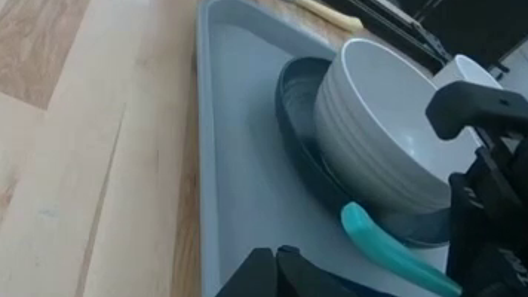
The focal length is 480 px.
the dark round plate at pixel 303,135 forward offset from the jaw tips along the gripper's axis = 10.5 inches
the dark round plate at pixel 303,135 left-right offset from the gripper axis = 1.9 inches right
